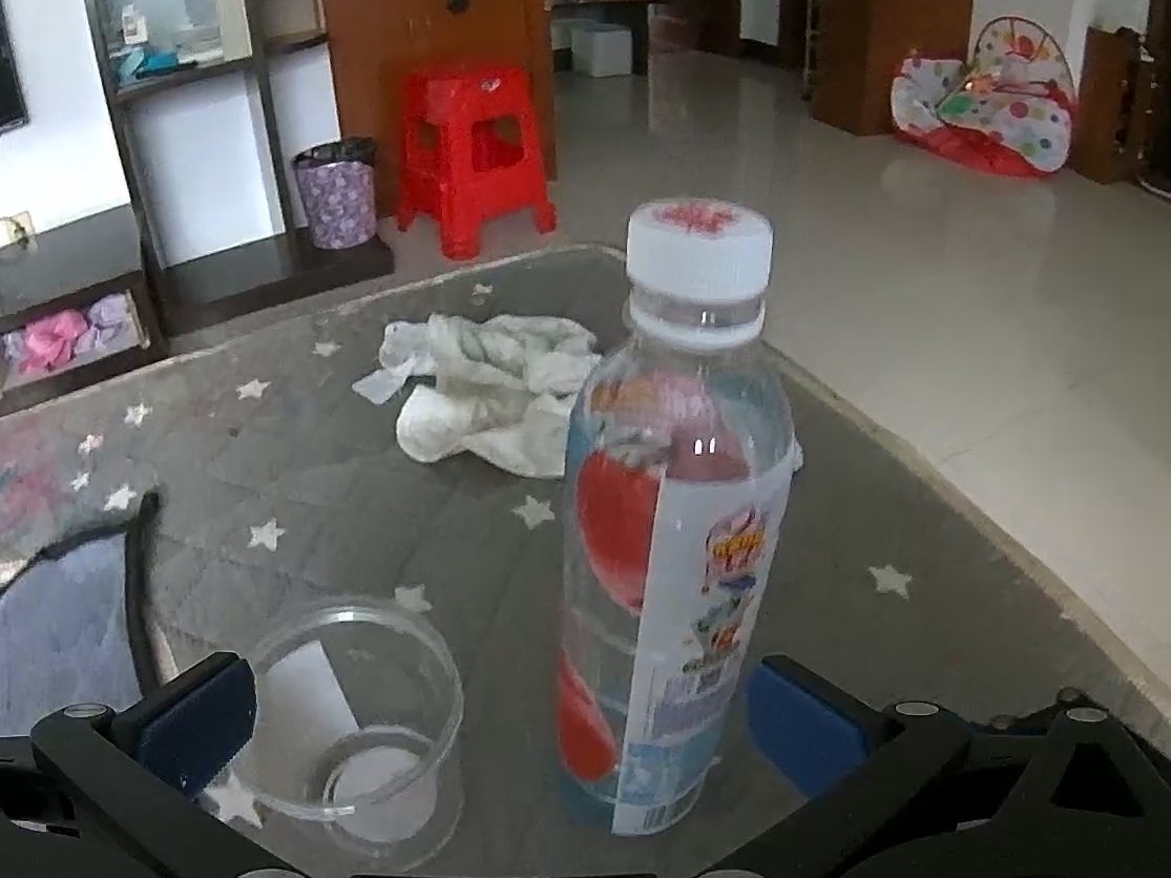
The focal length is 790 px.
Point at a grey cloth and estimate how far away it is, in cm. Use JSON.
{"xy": [34, 649], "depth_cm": 35.7}
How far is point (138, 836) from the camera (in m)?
0.064
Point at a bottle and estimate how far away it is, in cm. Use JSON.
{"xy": [682, 436], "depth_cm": 16.9}
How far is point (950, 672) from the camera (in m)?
0.320
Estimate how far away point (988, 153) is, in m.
2.884
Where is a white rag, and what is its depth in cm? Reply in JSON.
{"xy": [513, 374], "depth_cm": 49.9}
